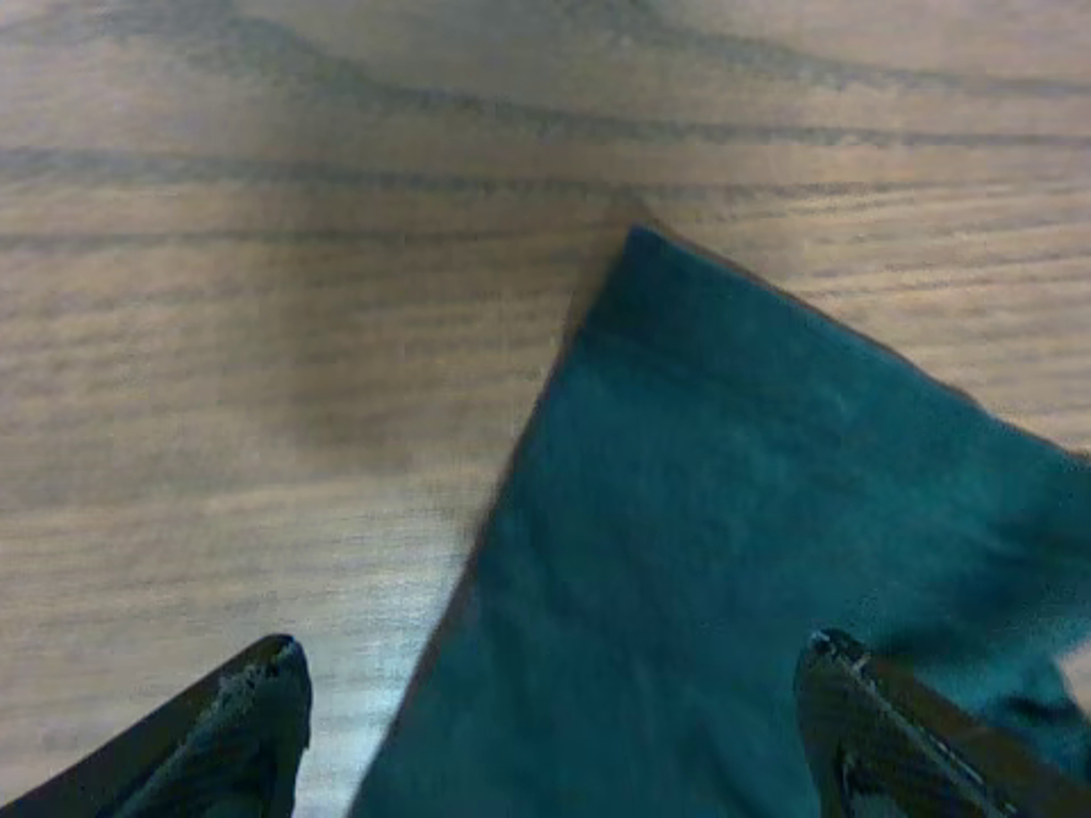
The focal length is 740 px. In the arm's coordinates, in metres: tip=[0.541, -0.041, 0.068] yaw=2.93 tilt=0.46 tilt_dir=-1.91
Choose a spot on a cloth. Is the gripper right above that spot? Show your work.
Cloth: pixel (764, 491)
Spot straight below the gripper: (530, 557)
Offset right in the image ~ 0.055 m
Offset up in the image ~ 0.015 m
Image right, in the arm's axes = (cos(yaw), sin(yaw)) = (cos(2.93), sin(2.93)) = (-0.978, 0.210)
Image up, in the arm's axes = (-sin(yaw), cos(yaw)) = (-0.210, -0.978)
Move = offset right * image right + offset up * image up = 0.055 * (-0.978, 0.210) + 0.015 * (-0.210, -0.978) = (-0.057, -0.003) m
New position = tip + move = (0.541, -0.041) + (-0.057, -0.003) = (0.484, -0.044) m
Length of the move = sqrt((-0.057)**2 + (-0.003)**2) = 0.057 m
Lined up (within 0.02 m)? 0.057 >= 0.02, so no
